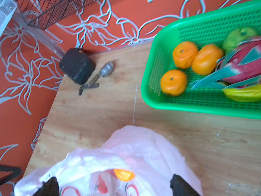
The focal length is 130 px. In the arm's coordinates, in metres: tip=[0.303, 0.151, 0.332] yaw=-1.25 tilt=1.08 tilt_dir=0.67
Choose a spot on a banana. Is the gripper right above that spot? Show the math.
Banana: pixel (259, 90)
Where the gripper would land: (183, 184)
Error right in the picture ≈ 0.196 m
Error up in the picture ≈ 0.164 m
Picture right, in the arm's axes = (cos(yaw), sin(yaw)) = (cos(-1.25), sin(-1.25)) = (0.315, -0.949)
Picture up, in the arm's axes = (-sin(yaw), cos(yaw)) = (0.949, 0.315)
Move = error right · picture right + error up · picture up = 0.196 · (0.315, -0.949) + 0.164 · (0.949, 0.315) = (0.217, -0.134) m
New position = tip + move = (0.303, 0.151) + (0.217, -0.134) = (0.520, 0.017) m
Distance to move = √(0.217² + (-0.134)²) = 0.255 m
Lined up (within 0.02 m)? 0.255 ≥ 0.02, so no
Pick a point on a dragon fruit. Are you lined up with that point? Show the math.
Dragon fruit: pixel (259, 57)
Where the gripper would land: (183, 184)
Error right in the picture ≈ 0.198 m
Error up in the picture ≈ 0.199 m
Picture right, in the arm's axes = (cos(yaw), sin(yaw)) = (cos(-1.25), sin(-1.25)) = (0.315, -0.949)
Picture up, in the arm's axes = (-sin(yaw), cos(yaw)) = (0.949, 0.315)
Move = error right · picture right + error up · picture up = 0.198 · (0.315, -0.949) + 0.199 · (0.949, 0.315) = (0.251, -0.125) m
New position = tip + move = (0.303, 0.151) + (0.251, -0.125) = (0.554, 0.026) m
Distance to move = √(0.251² + (-0.125)²) = 0.280 m
Lined up (within 0.02 m)? 0.280 ≥ 0.02, so no
